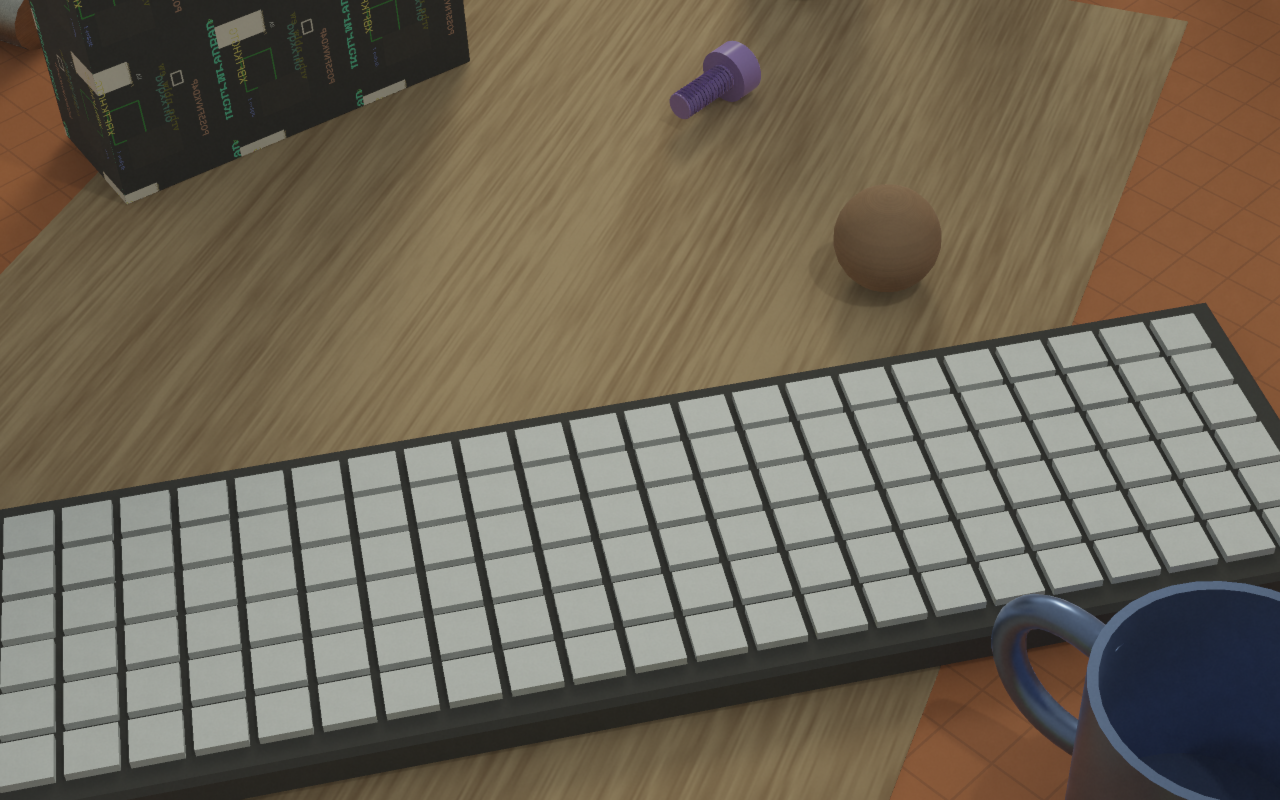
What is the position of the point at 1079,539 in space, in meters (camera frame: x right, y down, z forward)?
(0.140, 0.044, 0.663)

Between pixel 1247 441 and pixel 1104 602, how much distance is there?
0.287 feet

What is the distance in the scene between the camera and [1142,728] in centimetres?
60.4

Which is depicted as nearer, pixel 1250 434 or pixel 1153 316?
pixel 1250 434

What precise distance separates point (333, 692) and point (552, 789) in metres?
0.072

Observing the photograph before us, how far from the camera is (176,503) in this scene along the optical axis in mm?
692

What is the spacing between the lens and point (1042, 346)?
0.728 metres

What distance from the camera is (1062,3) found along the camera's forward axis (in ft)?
3.002

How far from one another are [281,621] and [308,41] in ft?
0.951

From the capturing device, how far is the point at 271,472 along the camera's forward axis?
0.697 metres

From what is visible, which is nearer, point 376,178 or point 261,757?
point 261,757

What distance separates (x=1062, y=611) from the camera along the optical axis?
0.573m

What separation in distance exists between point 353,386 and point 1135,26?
0.384 meters

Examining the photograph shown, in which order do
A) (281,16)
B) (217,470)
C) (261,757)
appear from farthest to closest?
(281,16) > (217,470) > (261,757)

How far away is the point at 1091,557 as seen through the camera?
0.655 m

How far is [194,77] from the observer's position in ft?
2.690

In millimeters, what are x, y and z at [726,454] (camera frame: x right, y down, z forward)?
(29, 18, 695)
